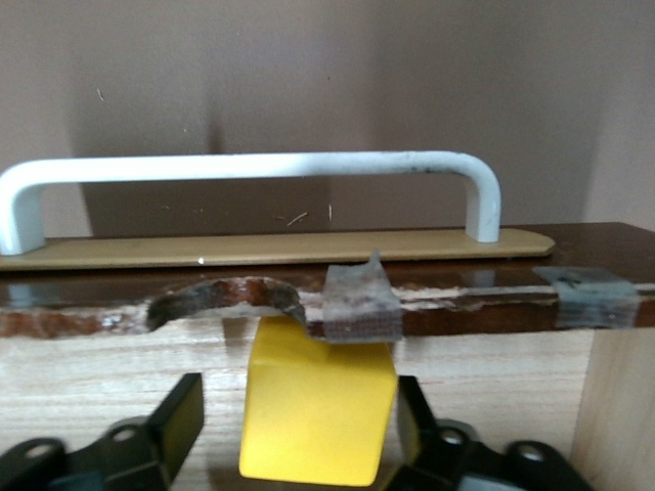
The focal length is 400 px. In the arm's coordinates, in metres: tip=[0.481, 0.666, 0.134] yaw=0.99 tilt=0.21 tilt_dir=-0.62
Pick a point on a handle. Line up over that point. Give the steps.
Handle: at (24, 181)
Spot straight below the gripper: (304, 391)
Error right in the image ≈ -0.088 m
Error up in the image ≈ 0.090 m
Image right, in the arm's axes = (cos(yaw), sin(yaw)) = (cos(0.99), sin(0.99)) = (0.549, 0.836)
Image up, in the arm's axes = (-sin(yaw), cos(yaw)) = (-0.836, 0.549)
Move = error right × image right + error up × image up = -0.088 × (0.549, 0.836) + 0.090 × (-0.836, 0.549) = (-0.124, -0.024) m
Goal = tip + move = (0.481, 0.666) + (-0.124, -0.024) = (0.357, 0.642) m
Distance to move = √((-0.124)² + (-0.024)²) = 0.126 m
Lined up already (within 0.02 m)? 0.126 ≥ 0.02, so no
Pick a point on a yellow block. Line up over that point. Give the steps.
Yellow block: at (319, 398)
Spot straight below the gripper: (304, 391)
Error right in the image ≈ 0.008 m
Error up in the image ≈ 0.017 m
Image right, in the arm's axes = (cos(yaw), sin(yaw)) = (cos(0.99), sin(0.99)) = (0.549, 0.836)
Image up, in the arm's axes = (-sin(yaw), cos(yaw)) = (-0.836, 0.549)
Move = error right × image right + error up × image up = 0.008 × (0.549, 0.836) + 0.017 × (-0.836, 0.549) = (-0.010, 0.016) m
Goal = tip + move = (0.481, 0.666) + (-0.010, 0.016) = (0.471, 0.682) m
Distance to move = √((-0.010)² + 0.016²) = 0.019 m
Lined up already (within 0.02 m)? 0.019 < 0.02, so yes
